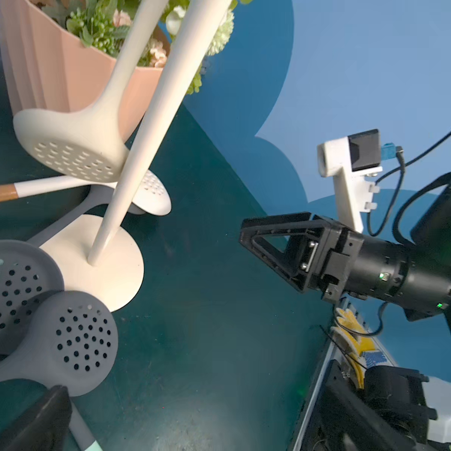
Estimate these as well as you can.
The fingertips would come level with the handle at (x=204, y=16) after a forward move of 10.3 cm.
The straight-line distance between the gripper tips and the pink flowerpot at (x=56, y=71) is 30.9 cm.
The end effector points straight at the handle at (x=204, y=16) after shifting 0.4 cm right and 12.7 cm up.
